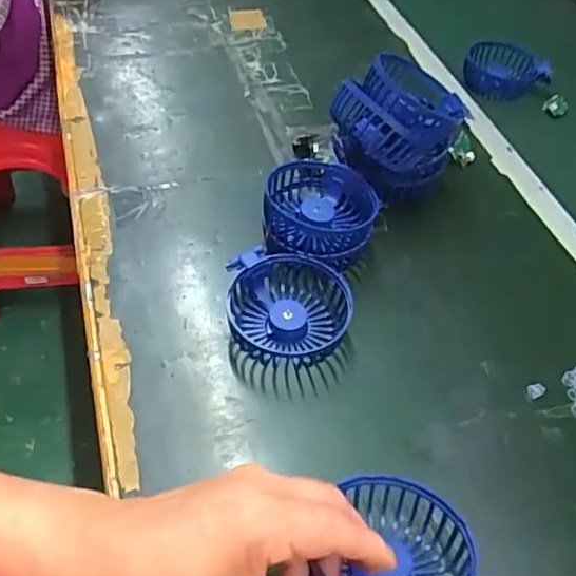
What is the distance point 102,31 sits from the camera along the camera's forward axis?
68.2 centimetres

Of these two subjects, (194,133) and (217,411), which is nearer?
(217,411)

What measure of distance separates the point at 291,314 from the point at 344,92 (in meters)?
0.18

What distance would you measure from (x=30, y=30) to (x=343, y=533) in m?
0.89

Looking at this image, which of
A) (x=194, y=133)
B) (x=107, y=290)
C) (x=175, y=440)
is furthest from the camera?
(x=194, y=133)

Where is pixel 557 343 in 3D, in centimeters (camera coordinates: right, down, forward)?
(20.2, 4.1, 45.1)

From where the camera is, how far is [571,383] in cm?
42.7

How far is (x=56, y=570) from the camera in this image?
26.4cm

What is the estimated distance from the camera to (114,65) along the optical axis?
637 millimetres

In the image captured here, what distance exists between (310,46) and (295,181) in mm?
274

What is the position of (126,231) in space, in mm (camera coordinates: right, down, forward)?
(-135, -47, 505)

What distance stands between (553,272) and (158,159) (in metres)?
0.36

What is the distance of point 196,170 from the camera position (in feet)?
1.81

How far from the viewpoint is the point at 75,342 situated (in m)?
1.19

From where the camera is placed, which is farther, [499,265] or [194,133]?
[194,133]

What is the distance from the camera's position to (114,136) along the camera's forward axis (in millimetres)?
586

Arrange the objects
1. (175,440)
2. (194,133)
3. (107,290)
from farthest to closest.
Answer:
(194,133), (107,290), (175,440)

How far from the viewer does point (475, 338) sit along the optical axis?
45.8cm

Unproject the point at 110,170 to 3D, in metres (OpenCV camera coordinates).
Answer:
(-0.162, -0.107, 0.552)

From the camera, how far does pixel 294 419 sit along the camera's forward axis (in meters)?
0.41

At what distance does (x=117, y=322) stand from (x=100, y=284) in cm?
4.0

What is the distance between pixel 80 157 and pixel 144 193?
0.07 m
